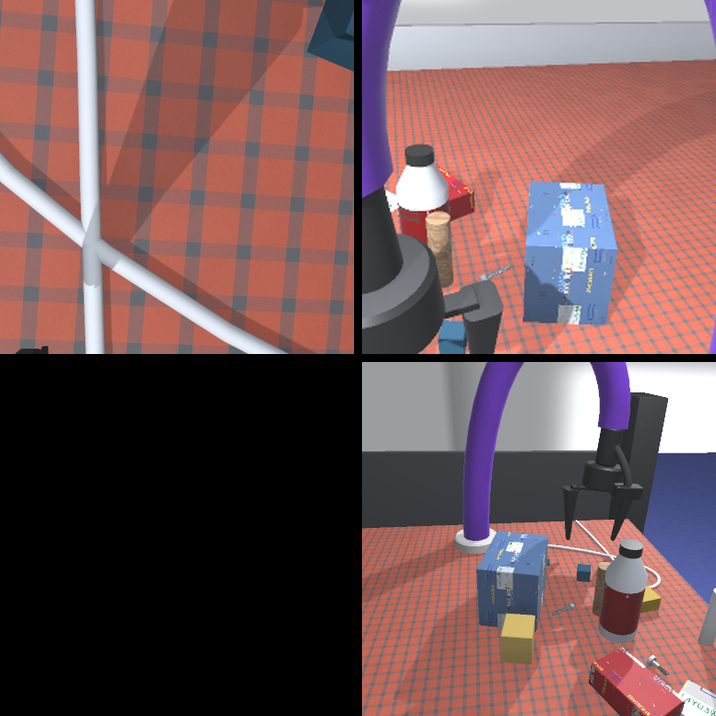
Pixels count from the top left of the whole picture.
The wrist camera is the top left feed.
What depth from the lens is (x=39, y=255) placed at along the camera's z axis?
132mm

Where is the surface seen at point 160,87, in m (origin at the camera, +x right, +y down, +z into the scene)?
(-0.005, -0.026, 0.136)

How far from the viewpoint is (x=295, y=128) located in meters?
0.144

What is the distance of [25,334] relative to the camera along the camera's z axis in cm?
13.2

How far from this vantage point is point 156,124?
136mm

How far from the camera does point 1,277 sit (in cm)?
13.0

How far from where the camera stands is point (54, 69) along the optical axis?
130 millimetres

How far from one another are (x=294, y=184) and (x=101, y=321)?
0.233 feet

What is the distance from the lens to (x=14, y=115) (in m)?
0.129

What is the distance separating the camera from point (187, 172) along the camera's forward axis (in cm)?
13.9

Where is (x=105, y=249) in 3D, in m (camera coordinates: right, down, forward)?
(-0.020, 0.021, 0.130)

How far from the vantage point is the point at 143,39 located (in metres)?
0.135

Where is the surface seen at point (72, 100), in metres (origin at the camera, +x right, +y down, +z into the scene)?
(-0.030, -0.022, 0.132)
